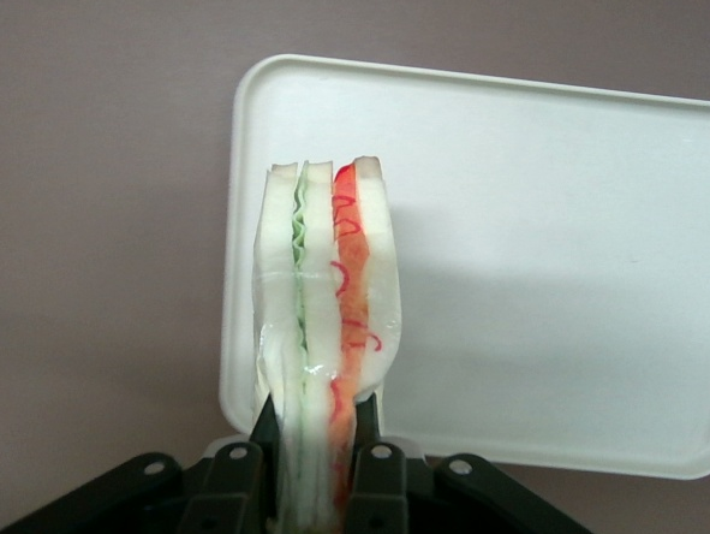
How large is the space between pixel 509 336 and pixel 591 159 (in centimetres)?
13.3

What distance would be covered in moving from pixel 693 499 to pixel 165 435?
40.9cm

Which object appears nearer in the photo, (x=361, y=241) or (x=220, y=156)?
(x=361, y=241)

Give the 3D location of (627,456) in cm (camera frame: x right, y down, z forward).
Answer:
(20.7, 14.3, 34.9)

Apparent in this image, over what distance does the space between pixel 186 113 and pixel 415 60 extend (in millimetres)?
154

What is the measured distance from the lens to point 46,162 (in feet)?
1.04

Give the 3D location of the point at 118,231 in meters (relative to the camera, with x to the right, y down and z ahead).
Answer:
(-0.165, -0.025, 0.326)

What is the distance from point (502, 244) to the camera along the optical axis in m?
0.32

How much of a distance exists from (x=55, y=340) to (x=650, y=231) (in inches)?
16.99

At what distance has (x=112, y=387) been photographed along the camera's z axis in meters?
0.35

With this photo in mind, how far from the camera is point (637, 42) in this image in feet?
0.97

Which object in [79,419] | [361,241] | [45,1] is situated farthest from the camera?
[79,419]

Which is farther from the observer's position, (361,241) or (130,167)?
(130,167)

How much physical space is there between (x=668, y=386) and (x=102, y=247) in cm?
42.1

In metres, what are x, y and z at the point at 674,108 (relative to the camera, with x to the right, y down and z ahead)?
(0.211, -0.104, 0.304)

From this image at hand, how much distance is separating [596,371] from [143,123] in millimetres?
362

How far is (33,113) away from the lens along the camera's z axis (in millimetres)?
311

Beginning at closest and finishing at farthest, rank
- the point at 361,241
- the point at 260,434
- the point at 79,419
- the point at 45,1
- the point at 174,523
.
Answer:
the point at 174,523, the point at 260,434, the point at 361,241, the point at 45,1, the point at 79,419

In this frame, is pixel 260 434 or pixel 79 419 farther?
pixel 79 419

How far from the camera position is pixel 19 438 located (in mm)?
356

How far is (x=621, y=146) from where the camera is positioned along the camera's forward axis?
308mm

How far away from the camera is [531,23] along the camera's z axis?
29.5 cm

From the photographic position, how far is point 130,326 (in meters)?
0.34
